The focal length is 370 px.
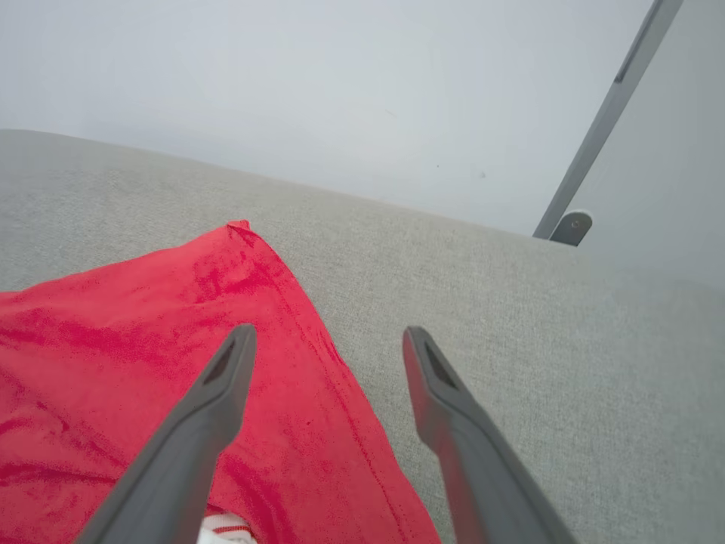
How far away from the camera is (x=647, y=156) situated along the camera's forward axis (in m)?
0.502

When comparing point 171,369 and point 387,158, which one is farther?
point 387,158

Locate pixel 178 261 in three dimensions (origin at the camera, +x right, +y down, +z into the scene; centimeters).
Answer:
(-15.3, -0.8, 29.5)

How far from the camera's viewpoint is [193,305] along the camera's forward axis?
27.3 centimetres

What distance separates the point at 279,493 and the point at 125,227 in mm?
285

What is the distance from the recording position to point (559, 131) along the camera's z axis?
19.77 inches

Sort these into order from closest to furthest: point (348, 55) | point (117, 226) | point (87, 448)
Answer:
1. point (87, 448)
2. point (117, 226)
3. point (348, 55)

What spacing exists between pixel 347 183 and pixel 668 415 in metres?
0.486

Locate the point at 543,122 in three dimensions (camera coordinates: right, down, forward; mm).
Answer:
(230, -192, 498)

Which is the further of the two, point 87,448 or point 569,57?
point 569,57

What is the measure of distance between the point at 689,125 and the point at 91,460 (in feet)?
2.207

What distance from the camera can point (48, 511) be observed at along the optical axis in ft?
0.605

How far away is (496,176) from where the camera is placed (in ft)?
1.849

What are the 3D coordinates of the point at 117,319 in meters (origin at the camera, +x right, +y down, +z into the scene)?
(-0.184, 0.036, 0.260)

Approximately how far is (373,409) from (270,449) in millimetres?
69

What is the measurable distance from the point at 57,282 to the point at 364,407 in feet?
0.841

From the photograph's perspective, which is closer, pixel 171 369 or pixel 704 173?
pixel 171 369

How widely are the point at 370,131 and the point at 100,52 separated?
440 millimetres

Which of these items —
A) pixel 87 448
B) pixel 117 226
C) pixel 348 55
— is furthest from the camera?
pixel 348 55

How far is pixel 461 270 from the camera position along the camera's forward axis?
1.130 ft

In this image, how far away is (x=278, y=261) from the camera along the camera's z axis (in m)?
0.305

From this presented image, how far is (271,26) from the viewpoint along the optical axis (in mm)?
473

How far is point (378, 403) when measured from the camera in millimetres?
245
